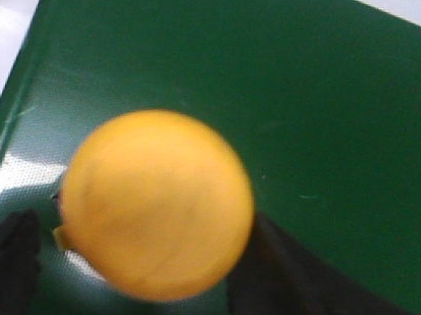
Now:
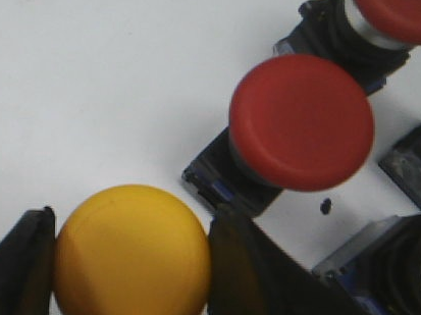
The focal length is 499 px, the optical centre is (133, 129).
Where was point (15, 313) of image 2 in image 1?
on the gripper
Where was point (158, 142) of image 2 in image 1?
out of view
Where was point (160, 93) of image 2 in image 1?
out of view
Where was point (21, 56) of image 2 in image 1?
out of view
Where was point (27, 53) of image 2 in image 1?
out of view
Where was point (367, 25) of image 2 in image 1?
out of view
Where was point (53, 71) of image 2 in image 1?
out of view
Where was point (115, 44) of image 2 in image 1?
out of view
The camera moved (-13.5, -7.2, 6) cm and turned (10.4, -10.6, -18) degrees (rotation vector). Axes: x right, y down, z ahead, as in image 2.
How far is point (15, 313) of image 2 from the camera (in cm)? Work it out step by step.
In image 1: it moves with the camera, so can't triangulate
Depth ≈ 8.2 cm
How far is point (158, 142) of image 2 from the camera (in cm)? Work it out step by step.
In image 1: out of view, so can't triangulate
Depth ≈ 20.8 cm
